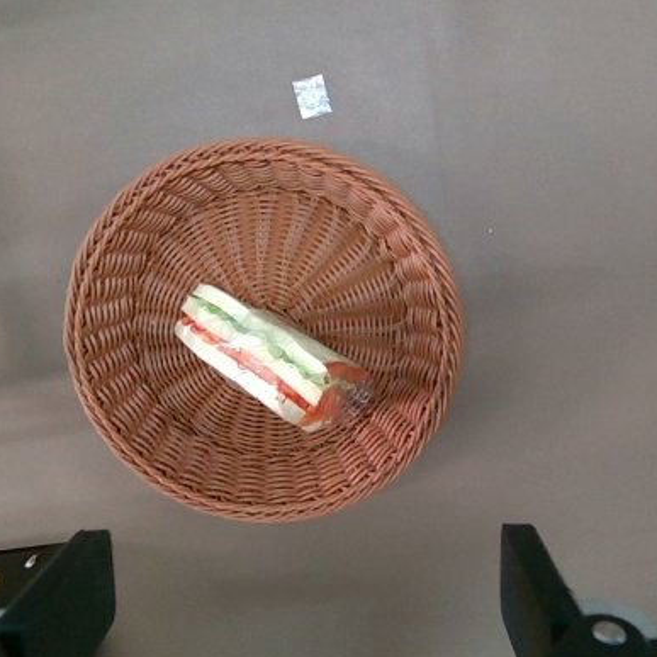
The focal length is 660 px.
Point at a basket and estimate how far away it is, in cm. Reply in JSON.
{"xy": [141, 387], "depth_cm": 53.4}
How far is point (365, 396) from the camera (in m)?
0.538
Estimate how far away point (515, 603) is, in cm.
13.4
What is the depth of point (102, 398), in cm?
50.3
